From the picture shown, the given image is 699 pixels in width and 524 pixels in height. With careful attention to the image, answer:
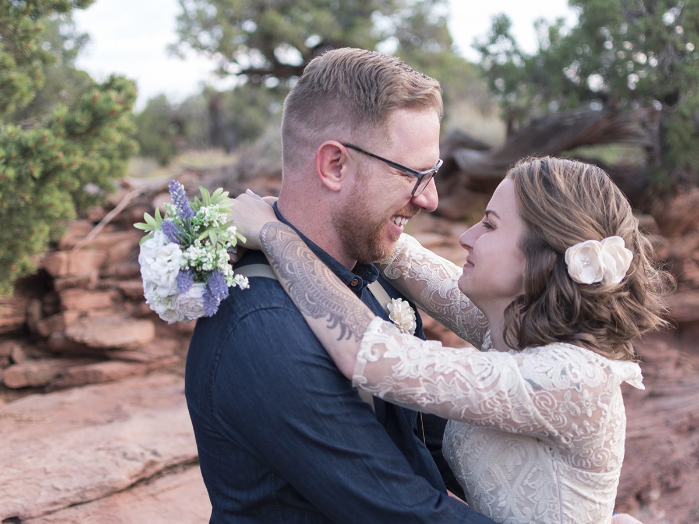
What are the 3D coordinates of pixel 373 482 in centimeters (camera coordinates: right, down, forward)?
(7, 69, 194)

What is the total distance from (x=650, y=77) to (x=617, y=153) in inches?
146

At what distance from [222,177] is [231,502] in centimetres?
787

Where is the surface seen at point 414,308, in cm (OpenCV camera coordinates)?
(32, 23, 308)

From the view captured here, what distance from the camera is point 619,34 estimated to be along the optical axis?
28.0ft

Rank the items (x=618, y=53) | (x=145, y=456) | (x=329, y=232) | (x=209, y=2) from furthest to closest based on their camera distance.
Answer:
1. (x=209, y=2)
2. (x=618, y=53)
3. (x=145, y=456)
4. (x=329, y=232)

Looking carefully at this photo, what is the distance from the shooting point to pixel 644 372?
8.83 meters

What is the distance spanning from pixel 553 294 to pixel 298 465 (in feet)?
3.67

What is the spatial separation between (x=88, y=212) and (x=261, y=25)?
23.9ft

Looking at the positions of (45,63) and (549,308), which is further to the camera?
(45,63)

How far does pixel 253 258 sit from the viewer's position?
2361 mm

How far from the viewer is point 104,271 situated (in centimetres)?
752

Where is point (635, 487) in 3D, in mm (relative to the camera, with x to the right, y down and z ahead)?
(3272, 2580, 7083)

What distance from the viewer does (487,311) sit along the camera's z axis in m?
2.64

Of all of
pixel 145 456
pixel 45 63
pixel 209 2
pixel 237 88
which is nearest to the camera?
pixel 145 456

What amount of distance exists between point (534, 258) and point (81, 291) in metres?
6.09

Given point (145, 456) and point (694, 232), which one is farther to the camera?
point (694, 232)

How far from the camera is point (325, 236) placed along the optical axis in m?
2.55

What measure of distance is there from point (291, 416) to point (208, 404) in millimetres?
399

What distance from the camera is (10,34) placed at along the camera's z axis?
5.44 meters

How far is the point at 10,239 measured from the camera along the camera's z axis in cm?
530

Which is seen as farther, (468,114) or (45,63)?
(468,114)

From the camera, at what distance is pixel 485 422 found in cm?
201
